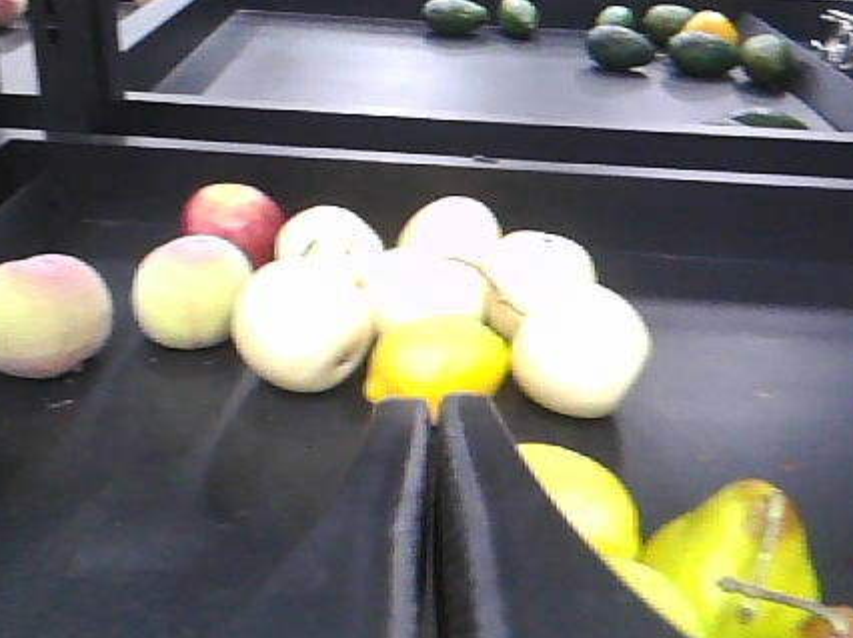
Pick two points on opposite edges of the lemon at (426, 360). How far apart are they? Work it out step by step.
Actual size ~ 7.9 cm
Endpoints: (375, 347), (503, 381)
Size in pixels = sqrt((503 - 375)**2 + (381 - 347)**2) = 132 px
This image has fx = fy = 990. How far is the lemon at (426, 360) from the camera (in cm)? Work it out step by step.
Depth = focal length * actual size / size in pixels = 990 * 7.9 / 132 = 59.2 cm
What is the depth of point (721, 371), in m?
0.67
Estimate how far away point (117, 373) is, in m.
0.63
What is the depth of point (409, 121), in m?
0.91
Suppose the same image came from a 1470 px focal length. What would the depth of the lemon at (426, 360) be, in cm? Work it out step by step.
Depth = focal length * actual size / size in pixels = 1470 * 7.9 / 132 = 88.0 cm
